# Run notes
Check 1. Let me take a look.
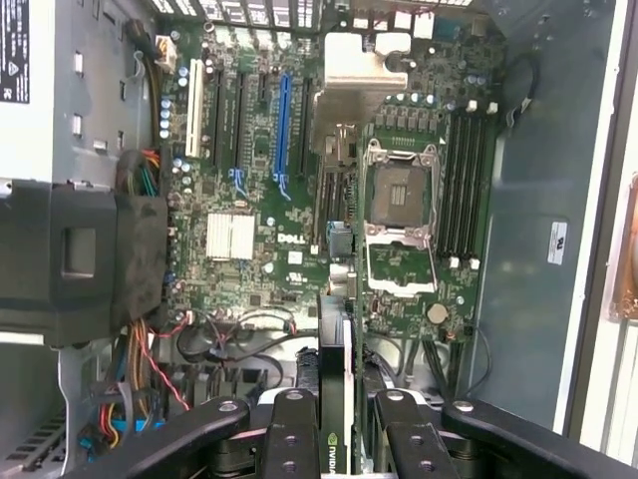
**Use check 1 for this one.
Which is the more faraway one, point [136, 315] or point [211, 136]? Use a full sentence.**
Between point [136, 315] and point [211, 136], the one lying at greater depth is point [211, 136].

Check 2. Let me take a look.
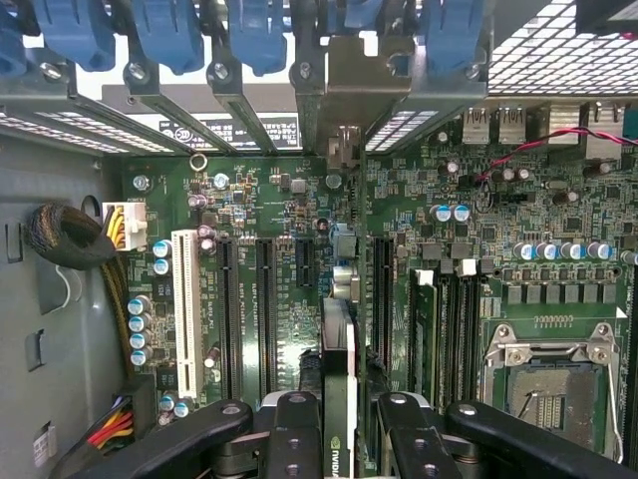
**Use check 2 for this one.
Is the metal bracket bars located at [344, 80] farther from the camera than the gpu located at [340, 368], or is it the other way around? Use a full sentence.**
Of the pair the metal bracket bars located at [344, 80] and the gpu located at [340, 368], the one farther out is the gpu.

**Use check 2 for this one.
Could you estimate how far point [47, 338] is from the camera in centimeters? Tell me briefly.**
The camera is separated from point [47, 338] by 15.7 centimetres.

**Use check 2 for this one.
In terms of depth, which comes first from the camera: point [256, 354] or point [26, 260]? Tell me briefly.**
Depth-wise, of point [256, 354] and point [26, 260], the nearer is point [26, 260].

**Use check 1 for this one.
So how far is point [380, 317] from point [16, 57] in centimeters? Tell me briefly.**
Going straight from point [380, 317] to point [16, 57] covers 34.2 centimetres.

